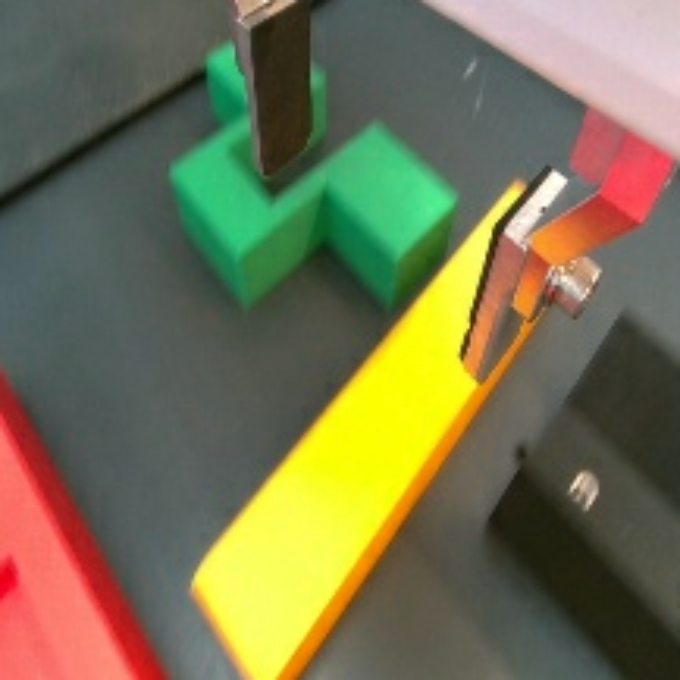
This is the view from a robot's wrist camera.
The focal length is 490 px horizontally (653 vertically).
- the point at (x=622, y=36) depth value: 5.7 cm
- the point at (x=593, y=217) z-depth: 9.7 cm
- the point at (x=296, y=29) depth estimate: 13.6 cm
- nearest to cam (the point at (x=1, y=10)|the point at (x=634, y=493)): the point at (x=634, y=493)
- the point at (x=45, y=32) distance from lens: 27.4 cm
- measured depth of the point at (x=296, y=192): 24.6 cm
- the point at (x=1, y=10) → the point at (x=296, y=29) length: 22.3 cm
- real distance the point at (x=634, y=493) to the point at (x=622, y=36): 19.1 cm
